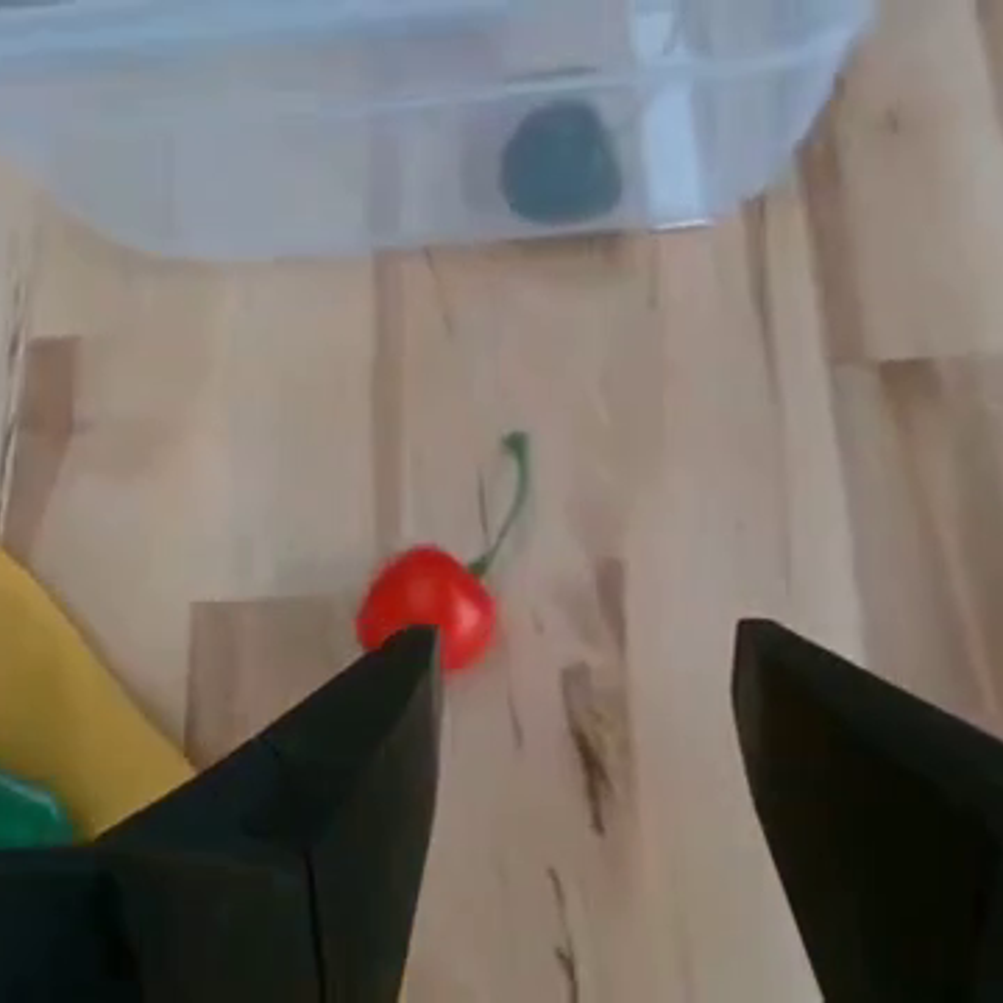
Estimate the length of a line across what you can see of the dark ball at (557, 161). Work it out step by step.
Actual size: about 2.1 cm
Opposite edges: (501, 168), (615, 154)
Size in the image = sqrt((615 - 501)^2 + (168 - 154)^2) = 115 px
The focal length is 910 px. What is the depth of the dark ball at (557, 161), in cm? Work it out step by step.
Depth = focal length * actual size / size in the image = 910 * 2.1 / 115 = 16.6 cm
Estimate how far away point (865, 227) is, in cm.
19.3
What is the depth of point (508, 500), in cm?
18.5
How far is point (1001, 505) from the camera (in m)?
0.17
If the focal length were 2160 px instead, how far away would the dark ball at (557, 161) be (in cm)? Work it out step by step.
Depth = focal length * actual size / size in the image = 2160 * 2.1 / 115 = 39.4 cm
